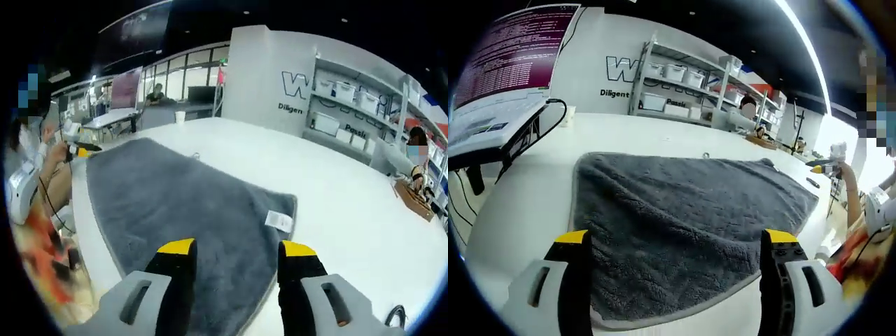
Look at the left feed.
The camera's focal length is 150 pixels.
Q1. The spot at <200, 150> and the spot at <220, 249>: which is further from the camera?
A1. The spot at <200, 150> is deeper.

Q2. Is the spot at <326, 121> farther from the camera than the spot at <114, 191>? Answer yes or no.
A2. yes

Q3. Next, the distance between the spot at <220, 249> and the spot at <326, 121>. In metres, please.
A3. It comes to 2.32 m.

